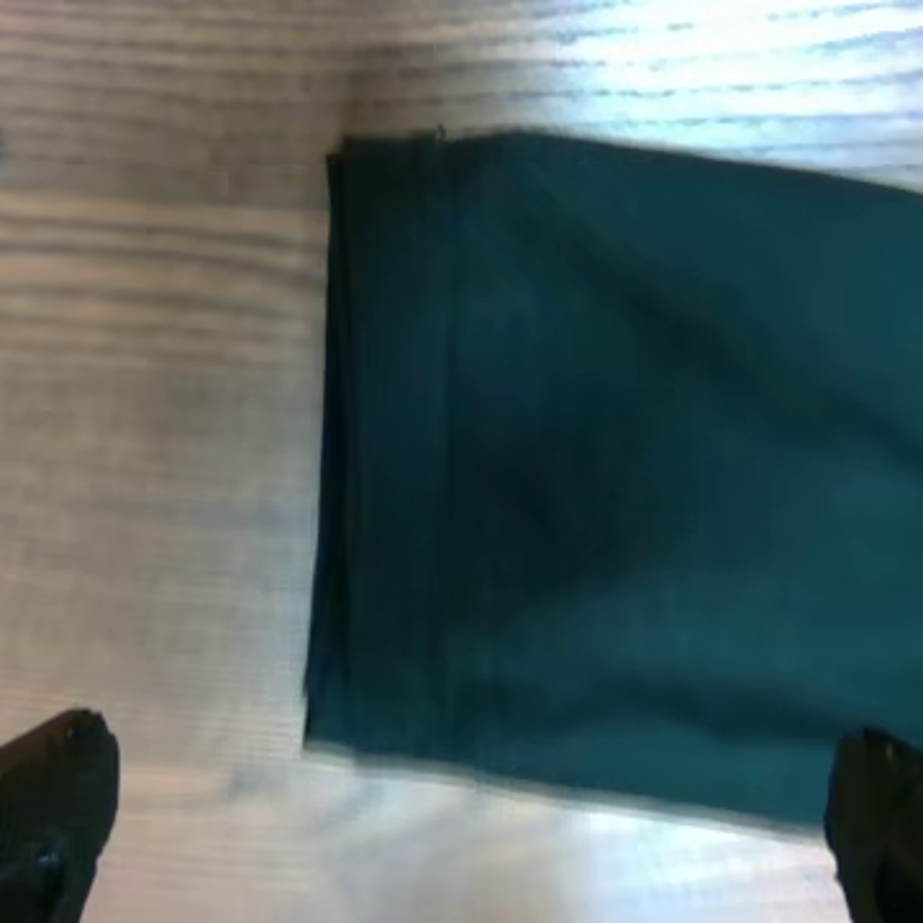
Prompt: Left/right offset of the black fabric at (808, 465) with respect to the end effector, in centimetres? Reply in plain English.
Response: 7.4 cm to the right, roughly.

